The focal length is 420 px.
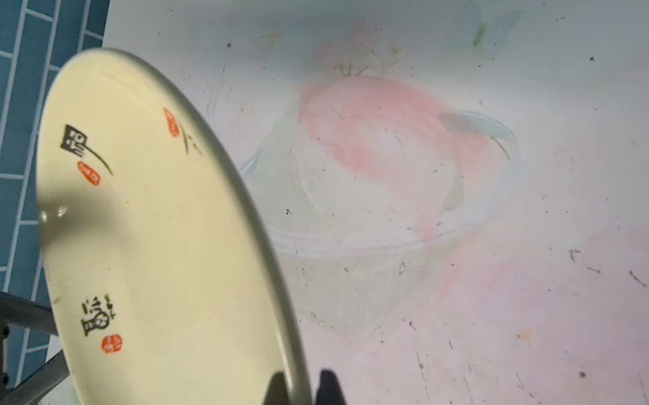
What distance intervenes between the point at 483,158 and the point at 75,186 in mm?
248

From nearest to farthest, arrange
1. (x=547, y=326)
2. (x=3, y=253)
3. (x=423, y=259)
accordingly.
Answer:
(x=547, y=326), (x=423, y=259), (x=3, y=253)

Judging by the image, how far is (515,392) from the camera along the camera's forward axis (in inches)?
11.25

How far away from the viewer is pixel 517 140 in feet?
0.932

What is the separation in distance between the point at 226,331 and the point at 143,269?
0.146ft

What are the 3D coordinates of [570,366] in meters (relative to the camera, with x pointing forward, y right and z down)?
(0.271, 0.141, 0.086)

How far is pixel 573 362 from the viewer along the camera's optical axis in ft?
0.886

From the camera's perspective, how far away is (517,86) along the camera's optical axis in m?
0.284

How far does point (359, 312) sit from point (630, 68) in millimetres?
233

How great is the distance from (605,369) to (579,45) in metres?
0.178

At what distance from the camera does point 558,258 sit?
0.896ft

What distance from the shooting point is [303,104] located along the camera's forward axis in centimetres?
37.3

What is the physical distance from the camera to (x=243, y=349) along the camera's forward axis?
0.129 metres

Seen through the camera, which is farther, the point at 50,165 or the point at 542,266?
the point at 542,266

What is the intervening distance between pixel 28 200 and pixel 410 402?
570 millimetres

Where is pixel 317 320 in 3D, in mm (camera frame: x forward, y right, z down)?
(361, -8, 88)

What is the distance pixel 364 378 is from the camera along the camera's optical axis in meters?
0.339

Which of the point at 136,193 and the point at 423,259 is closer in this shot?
the point at 136,193

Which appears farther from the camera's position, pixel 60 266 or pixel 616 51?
pixel 616 51

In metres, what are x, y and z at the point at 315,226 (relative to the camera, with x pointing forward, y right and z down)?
(0.364, -0.009, 0.017)

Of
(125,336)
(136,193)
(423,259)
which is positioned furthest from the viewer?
(423,259)

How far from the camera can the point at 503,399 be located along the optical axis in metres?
0.289

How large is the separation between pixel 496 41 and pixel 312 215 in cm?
18.8
